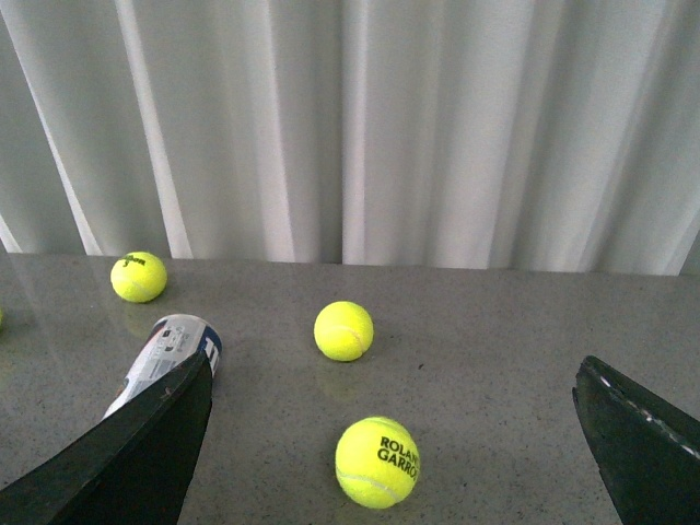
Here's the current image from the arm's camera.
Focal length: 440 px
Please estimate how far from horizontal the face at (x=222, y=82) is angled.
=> 82°
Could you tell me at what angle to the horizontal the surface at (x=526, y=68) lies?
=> 89°
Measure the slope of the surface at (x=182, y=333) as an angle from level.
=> 10°
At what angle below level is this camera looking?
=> 28°
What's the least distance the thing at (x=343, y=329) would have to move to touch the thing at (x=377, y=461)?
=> 13.4cm
